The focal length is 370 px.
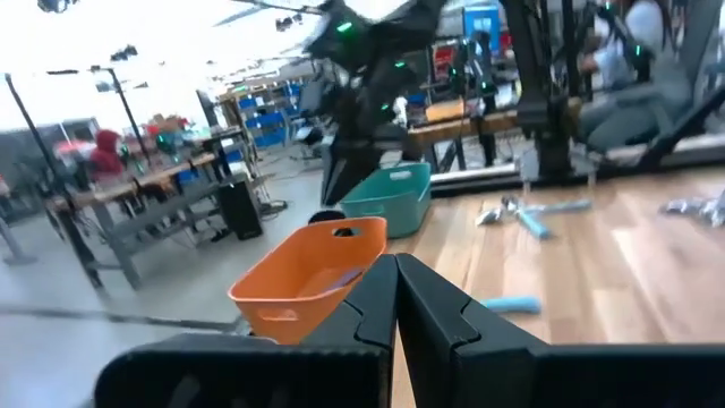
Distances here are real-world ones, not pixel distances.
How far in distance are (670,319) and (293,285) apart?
0.41 meters

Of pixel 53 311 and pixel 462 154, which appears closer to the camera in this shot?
pixel 462 154

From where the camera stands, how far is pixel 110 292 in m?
3.11

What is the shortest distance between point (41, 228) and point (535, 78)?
5854 millimetres

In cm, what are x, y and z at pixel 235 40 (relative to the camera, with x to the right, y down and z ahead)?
(-173.3, -223.0, 486.9)

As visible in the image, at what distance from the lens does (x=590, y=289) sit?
38.5 cm

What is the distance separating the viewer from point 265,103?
528.2cm

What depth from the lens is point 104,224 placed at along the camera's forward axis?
10.057ft

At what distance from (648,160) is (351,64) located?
543 millimetres

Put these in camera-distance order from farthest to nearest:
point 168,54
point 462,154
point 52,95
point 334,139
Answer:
point 168,54
point 52,95
point 462,154
point 334,139

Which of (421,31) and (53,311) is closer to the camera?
(421,31)

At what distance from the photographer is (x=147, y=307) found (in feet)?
8.78

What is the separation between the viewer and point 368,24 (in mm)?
427

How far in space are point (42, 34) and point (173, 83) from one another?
1.27 m

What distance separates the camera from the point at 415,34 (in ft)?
1.44

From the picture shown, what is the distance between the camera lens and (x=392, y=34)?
16.94 inches

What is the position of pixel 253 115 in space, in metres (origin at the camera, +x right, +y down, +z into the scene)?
(-1.609, -1.329, 5.276)

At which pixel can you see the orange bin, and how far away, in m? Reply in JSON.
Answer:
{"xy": [312, 266], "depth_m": 0.550}
